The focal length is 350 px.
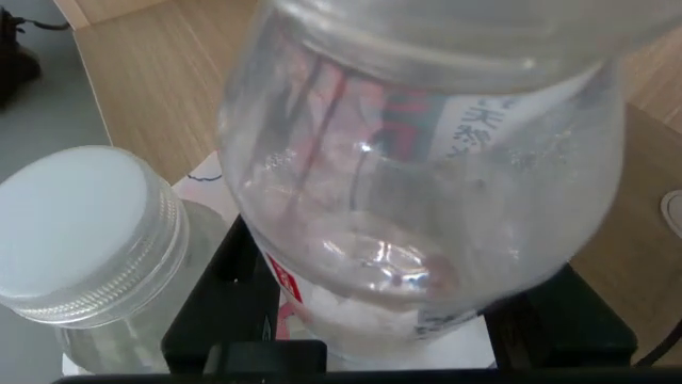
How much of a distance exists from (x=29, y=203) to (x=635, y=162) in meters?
0.42

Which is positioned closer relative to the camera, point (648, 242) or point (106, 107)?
point (648, 242)

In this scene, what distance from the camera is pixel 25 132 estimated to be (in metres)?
1.33

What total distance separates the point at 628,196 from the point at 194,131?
408 millimetres

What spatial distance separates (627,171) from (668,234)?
0.208 feet

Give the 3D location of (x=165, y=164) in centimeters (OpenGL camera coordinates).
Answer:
(-16.6, 2.5, -33.2)

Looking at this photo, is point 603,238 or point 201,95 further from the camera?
point 201,95

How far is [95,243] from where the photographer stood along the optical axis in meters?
0.07

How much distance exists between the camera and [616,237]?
0.913 feet

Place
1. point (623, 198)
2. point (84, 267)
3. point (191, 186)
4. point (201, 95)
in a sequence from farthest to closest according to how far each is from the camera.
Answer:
point (201, 95), point (623, 198), point (191, 186), point (84, 267)

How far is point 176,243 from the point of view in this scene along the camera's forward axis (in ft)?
0.27

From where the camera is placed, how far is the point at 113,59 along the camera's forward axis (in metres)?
0.43

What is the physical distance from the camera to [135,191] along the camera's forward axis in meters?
0.08

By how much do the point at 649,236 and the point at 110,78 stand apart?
1.842 feet

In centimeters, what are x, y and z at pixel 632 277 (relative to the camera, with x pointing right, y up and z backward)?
(22.0, -6.5, -26.0)

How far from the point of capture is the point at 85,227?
0.238 feet

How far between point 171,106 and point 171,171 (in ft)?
0.31

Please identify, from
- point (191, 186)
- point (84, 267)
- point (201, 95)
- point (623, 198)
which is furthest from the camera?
point (201, 95)

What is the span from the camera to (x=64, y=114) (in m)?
1.40

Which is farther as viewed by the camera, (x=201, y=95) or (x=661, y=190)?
(x=201, y=95)

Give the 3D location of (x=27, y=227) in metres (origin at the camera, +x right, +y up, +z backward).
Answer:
(-0.066, -0.008, -0.073)

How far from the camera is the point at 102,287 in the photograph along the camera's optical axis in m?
0.07
